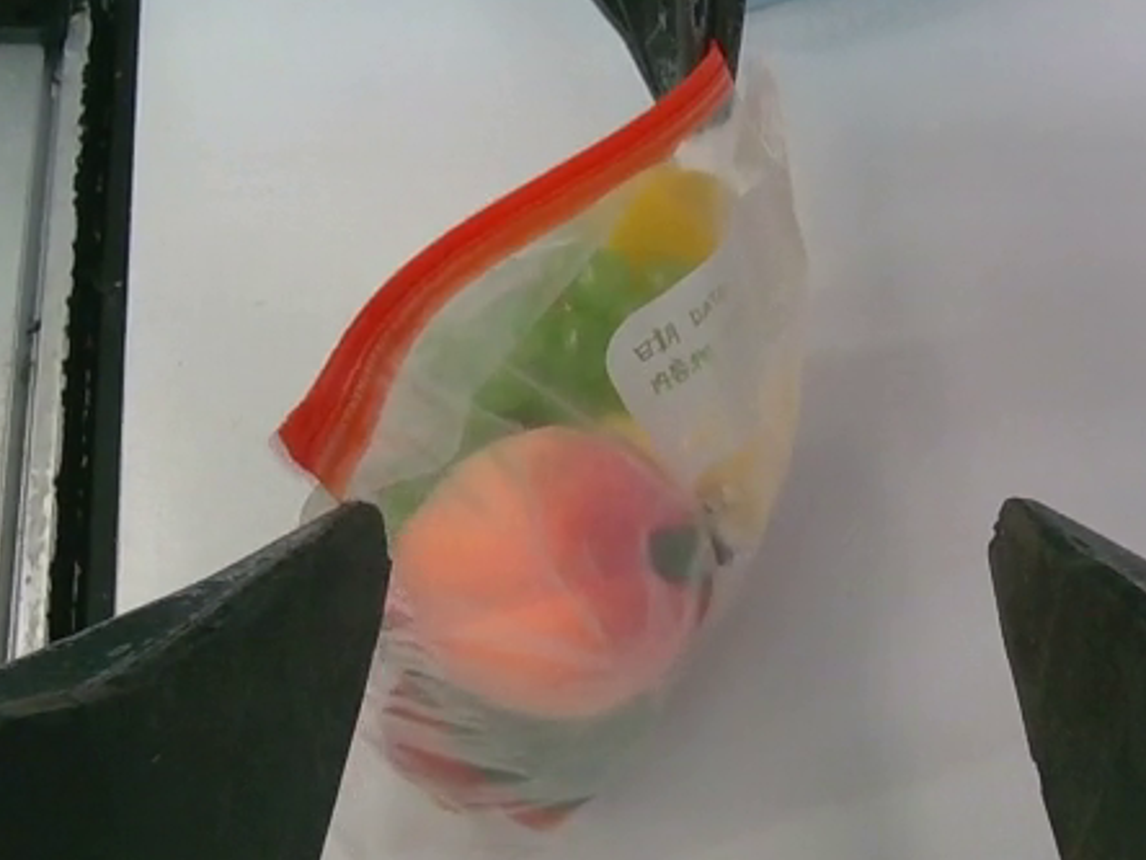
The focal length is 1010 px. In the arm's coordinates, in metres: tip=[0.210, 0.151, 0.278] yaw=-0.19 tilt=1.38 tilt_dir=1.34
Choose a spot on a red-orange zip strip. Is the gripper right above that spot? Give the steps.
Red-orange zip strip: at (326, 430)
Where the gripper would land: (598, 700)
Error right in the picture ≈ -0.063 m
Error up in the picture ≈ 0.034 m
Picture right, in the arm's axes = (cos(yaw), sin(yaw)) = (cos(-0.19), sin(-0.19)) = (0.982, -0.189)
Picture up, in the arm's axes = (-sin(yaw), cos(yaw)) = (0.189, 0.982)
Move = error right × picture right + error up × picture up = -0.063 × (0.982, -0.189) + 0.034 × (0.189, 0.982) = (-0.055, 0.045) m
Target = tip + move = (0.210, 0.151) + (-0.055, 0.045) = (0.155, 0.196) m
Distance to move = √((-0.055)² + 0.045²) = 0.071 m
Lined up (within 0.02 m)? 0.071 ≥ 0.02, so no
